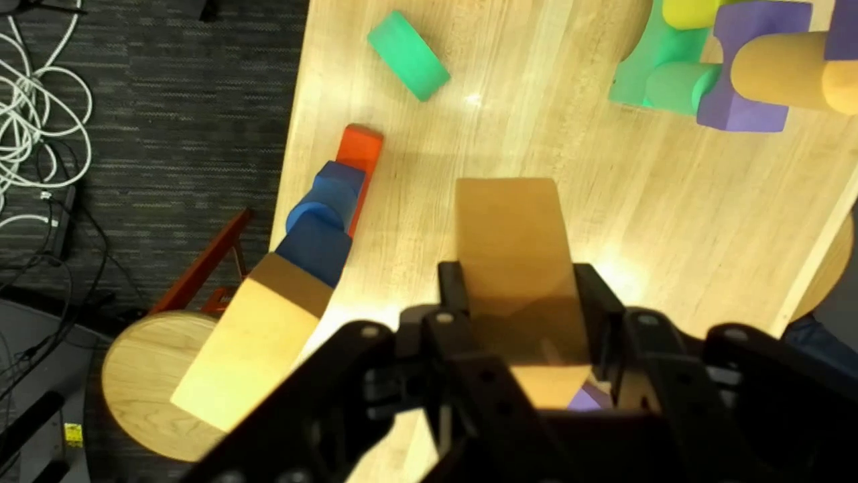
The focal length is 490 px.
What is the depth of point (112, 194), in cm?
143.3
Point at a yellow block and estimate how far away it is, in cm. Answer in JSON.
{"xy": [269, 320], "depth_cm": 21.3}
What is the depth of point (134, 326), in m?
0.871
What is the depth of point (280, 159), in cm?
144.2
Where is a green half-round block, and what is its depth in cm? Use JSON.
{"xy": [406, 54], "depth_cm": 43.1}
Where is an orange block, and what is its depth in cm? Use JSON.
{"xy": [362, 141], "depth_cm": 45.4}
